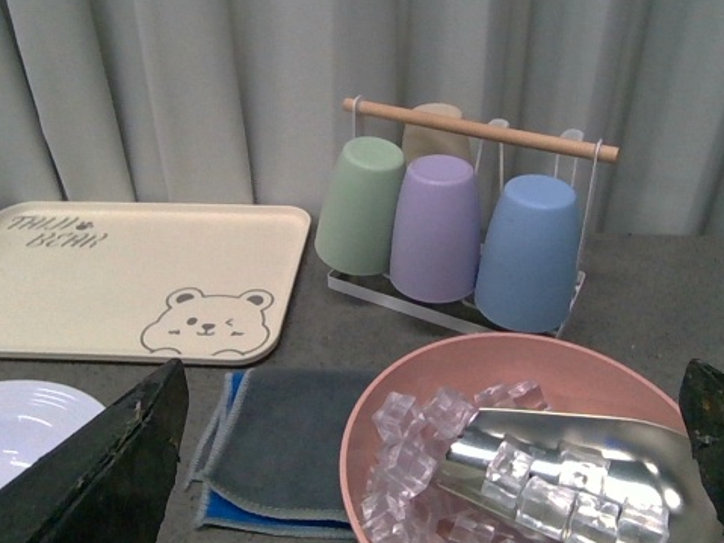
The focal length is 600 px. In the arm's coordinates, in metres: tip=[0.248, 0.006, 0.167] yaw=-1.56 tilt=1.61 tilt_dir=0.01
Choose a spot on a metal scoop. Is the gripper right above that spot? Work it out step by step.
Metal scoop: pixel (599, 475)
Spot straight below the gripper: below the image
Gap right in the image ≈ 0.105 m
Gap up in the image ≈ 0.141 m
Image right, in the arm's axes = (cos(yaw), sin(yaw)) = (cos(-1.56), sin(-1.56)) = (0.011, -1.000)
Image up, in the arm's axes = (-sin(yaw), cos(yaw)) = (1.000, 0.011)
Move = gap right · image right + gap up · image up = 0.105 · (0.011, -1.000) + 0.141 · (1.000, 0.011) = (0.142, -0.103) m
Target = tip + move = (0.248, 0.006) + (0.142, -0.103) = (0.390, -0.097) m
Distance to move = √(0.142² + (-0.103)²) = 0.175 m
Lined up (within 0.02 m)? 0.175 ≥ 0.02, so no
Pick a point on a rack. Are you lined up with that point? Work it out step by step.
Rack: pixel (478, 130)
Spot straight below the gripper: below the image
Gap right in the image ≈ 0.080 m
Gap up in the image ≈ 0.423 m
Image right, in the arm's axes = (cos(yaw), sin(yaw)) = (cos(-1.56), sin(-1.56)) = (0.011, -1.000)
Image up, in the arm's axes = (-sin(yaw), cos(yaw)) = (1.000, 0.011)
Move = gap right · image right + gap up · image up = 0.080 · (0.011, -1.000) + 0.423 · (1.000, 0.011) = (0.424, -0.075) m
Target = tip + move = (0.248, 0.006) + (0.424, -0.075) = (0.672, -0.069) m
Distance to move = √(0.424² + (-0.075)²) = 0.431 m
Lined up (within 0.02 m)? 0.431 ≥ 0.02, so no
